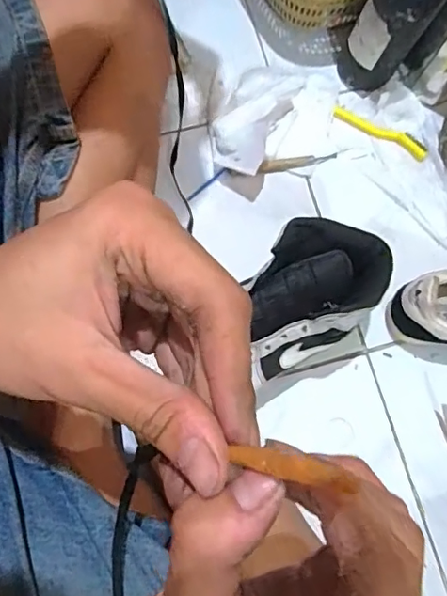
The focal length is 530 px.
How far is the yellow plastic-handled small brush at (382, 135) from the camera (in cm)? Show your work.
Edge pixels: (334, 107), (427, 155)
True size parallel to the image plane ≈ 12.0 cm
Size in pixels = √((427 - 334)² + (155 - 107)²) = 105 px
Distance from the camera = focal length × true size / size in pixels = 530 × 12.0 / 105 = 60.6 cm
